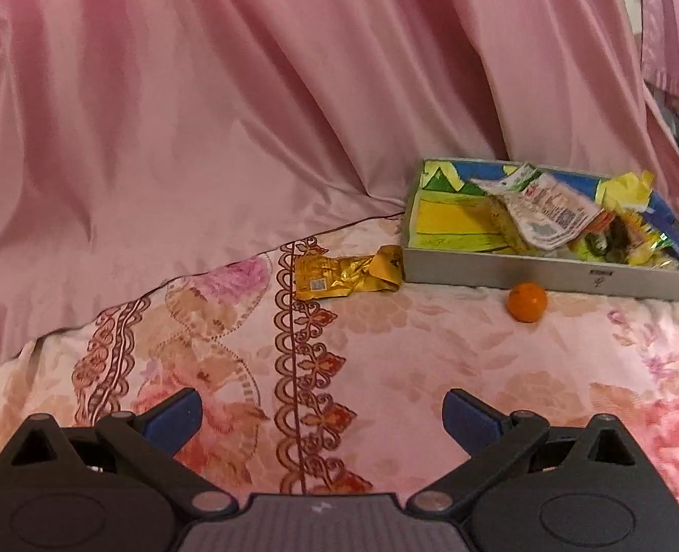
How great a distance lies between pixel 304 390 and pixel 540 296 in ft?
0.648

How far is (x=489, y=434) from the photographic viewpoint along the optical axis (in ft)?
0.321

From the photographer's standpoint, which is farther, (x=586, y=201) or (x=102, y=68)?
(x=102, y=68)

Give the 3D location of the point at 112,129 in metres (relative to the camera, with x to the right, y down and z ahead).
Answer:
(-0.285, -0.192, 0.392)

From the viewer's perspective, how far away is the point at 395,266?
33.6 cm

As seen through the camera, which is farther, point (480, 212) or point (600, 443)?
point (480, 212)

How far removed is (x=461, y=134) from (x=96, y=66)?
19.61 inches

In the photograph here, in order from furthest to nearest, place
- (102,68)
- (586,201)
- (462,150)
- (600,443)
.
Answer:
(462,150) > (102,68) > (586,201) > (600,443)

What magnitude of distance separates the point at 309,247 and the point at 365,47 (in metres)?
0.266

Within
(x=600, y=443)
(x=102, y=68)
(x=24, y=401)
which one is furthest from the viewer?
(x=102, y=68)

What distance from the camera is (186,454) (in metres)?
0.203

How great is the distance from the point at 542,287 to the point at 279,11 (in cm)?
39.1

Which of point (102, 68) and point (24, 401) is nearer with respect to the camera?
point (24, 401)

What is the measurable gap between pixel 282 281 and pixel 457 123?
345 mm

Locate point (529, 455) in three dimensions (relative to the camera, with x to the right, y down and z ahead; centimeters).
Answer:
(4.5, 4.1, 7.2)

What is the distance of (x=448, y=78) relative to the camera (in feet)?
1.517

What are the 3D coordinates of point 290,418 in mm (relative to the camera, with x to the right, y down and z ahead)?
(-31, 90, 225)

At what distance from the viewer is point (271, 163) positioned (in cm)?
48.3

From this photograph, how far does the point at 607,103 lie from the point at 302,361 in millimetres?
540

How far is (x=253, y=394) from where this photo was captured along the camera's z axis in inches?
9.56

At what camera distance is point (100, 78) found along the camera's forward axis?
35.5cm

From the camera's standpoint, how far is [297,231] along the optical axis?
16.32 inches

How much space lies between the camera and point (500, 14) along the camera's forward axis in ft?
1.194
